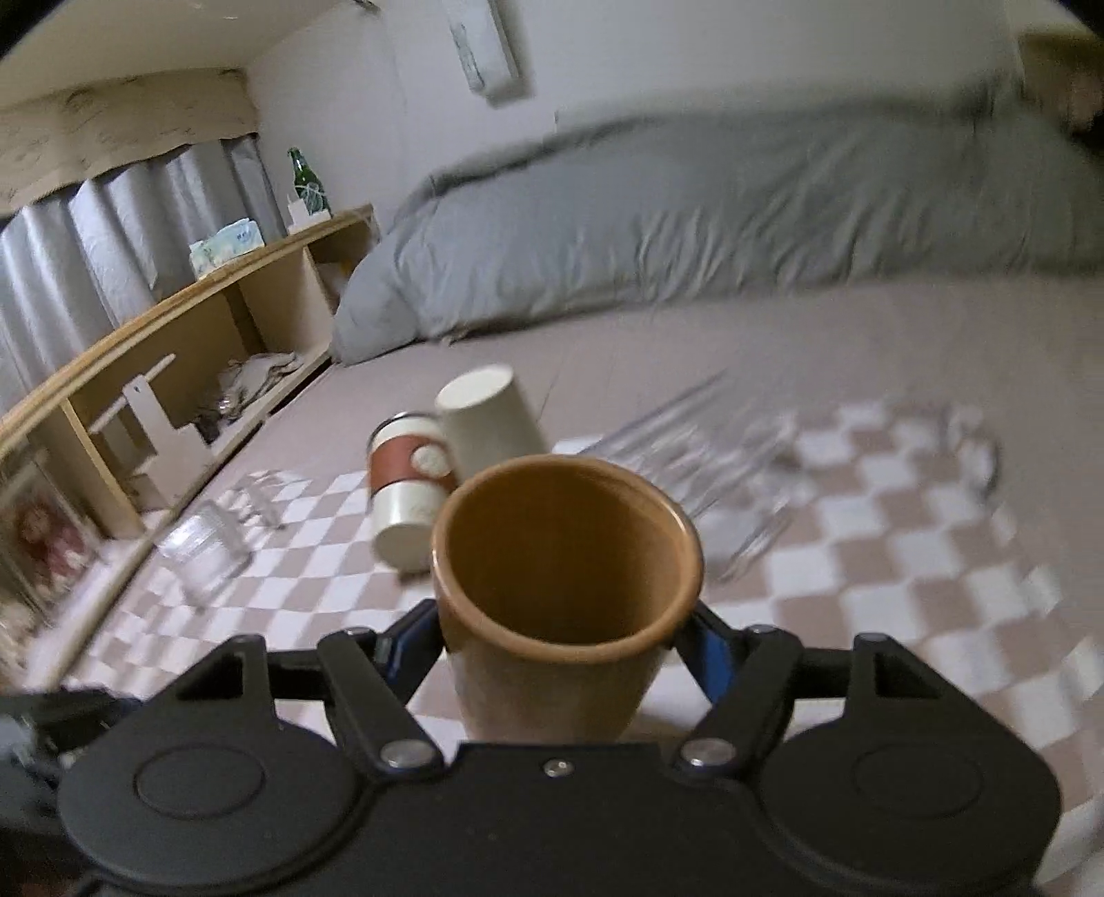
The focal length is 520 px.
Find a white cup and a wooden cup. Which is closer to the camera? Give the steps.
White cup: pixel (488, 425), depth ≈ 32.4 cm
Wooden cup: pixel (565, 565), depth ≈ 13.7 cm
Comparison: 13.7 < 32.4
Answer: wooden cup
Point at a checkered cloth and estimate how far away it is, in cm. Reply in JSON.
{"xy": [898, 549], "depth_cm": 25.2}
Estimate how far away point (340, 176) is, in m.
1.172
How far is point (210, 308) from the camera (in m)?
0.968
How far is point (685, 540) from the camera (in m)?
0.109
